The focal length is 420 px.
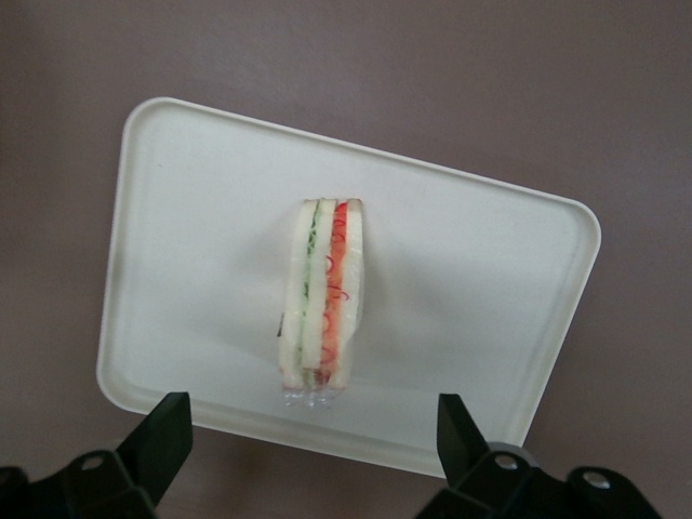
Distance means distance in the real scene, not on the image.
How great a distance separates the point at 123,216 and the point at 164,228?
33mm

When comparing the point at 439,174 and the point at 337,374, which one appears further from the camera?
the point at 439,174

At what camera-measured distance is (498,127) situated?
32.0 centimetres

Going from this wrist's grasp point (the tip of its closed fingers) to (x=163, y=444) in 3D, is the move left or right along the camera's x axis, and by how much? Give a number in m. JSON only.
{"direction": "left", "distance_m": 0.044}

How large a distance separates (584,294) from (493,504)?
1.027 ft

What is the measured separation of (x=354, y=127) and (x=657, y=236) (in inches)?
10.27

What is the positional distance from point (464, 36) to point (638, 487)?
1.408 ft

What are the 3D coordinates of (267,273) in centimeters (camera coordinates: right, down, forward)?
(-6.7, 0.6, 34.7)

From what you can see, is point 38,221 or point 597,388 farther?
point 597,388

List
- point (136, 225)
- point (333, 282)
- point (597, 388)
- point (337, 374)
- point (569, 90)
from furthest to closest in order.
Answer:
point (597, 388) > point (136, 225) > point (569, 90) > point (333, 282) > point (337, 374)

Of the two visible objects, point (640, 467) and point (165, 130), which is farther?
point (640, 467)

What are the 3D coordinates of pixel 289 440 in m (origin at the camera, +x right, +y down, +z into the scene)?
(-0.054, 0.160, 0.381)

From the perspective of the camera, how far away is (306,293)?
0.283 meters

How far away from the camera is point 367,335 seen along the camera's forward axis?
0.359m

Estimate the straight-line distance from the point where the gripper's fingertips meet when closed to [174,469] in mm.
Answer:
55

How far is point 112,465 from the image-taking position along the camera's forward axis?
0.104m

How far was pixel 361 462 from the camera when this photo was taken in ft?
1.275

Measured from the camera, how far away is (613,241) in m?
0.340

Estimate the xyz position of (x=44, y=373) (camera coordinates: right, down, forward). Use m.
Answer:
(-0.271, 0.097, 0.372)

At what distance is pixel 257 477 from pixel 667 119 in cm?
45.9

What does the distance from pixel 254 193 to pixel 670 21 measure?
33.0cm

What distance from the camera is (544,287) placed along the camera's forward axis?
1.141 ft

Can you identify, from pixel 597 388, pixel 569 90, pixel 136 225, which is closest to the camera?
pixel 569 90

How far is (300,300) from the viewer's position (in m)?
0.281

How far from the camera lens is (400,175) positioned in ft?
1.076

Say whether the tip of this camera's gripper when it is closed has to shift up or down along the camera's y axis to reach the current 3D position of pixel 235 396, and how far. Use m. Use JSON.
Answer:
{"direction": "down", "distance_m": 0.065}

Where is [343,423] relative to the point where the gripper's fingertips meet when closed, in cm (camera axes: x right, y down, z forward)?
(0.7, 9.1, 21.5)
